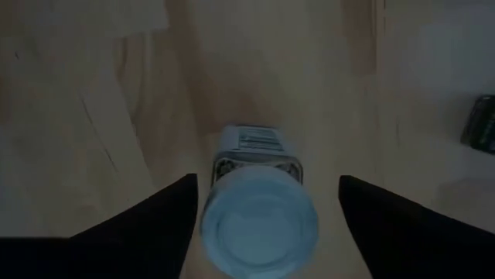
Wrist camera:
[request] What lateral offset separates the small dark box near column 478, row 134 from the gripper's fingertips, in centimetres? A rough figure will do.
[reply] 16 cm to the right
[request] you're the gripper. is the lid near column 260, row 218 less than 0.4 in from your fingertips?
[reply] no
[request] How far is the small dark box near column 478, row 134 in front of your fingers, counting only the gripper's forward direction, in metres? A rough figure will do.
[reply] approximately 0.08 m
